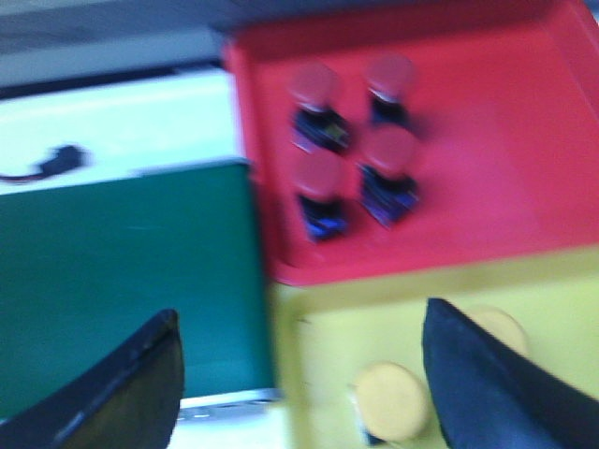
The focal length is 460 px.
Q: Determine the physical width of the red cap near 316,177.
A: 3.1 cm, roughly.
